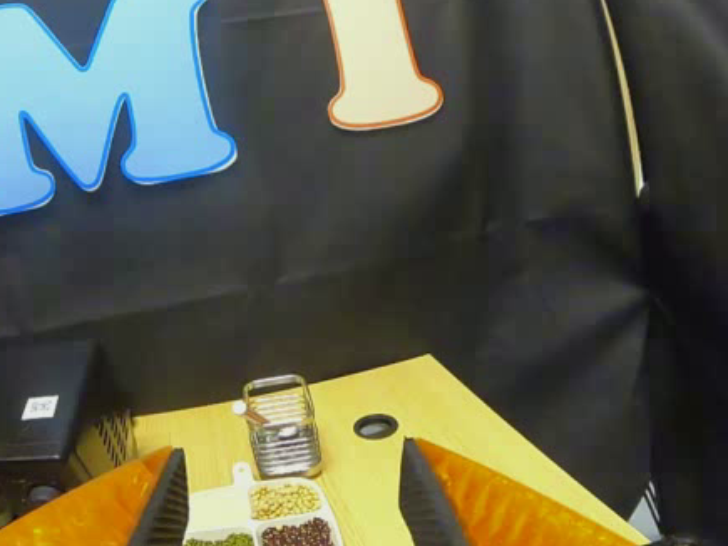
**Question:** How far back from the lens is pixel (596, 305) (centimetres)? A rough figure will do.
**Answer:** 78cm

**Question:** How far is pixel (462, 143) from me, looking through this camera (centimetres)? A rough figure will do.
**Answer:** 72cm

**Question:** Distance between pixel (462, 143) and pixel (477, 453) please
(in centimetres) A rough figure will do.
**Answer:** 46cm

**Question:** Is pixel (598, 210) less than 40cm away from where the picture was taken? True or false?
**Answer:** false

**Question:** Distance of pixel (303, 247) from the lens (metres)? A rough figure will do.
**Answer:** 0.68m

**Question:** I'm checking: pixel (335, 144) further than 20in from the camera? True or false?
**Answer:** true

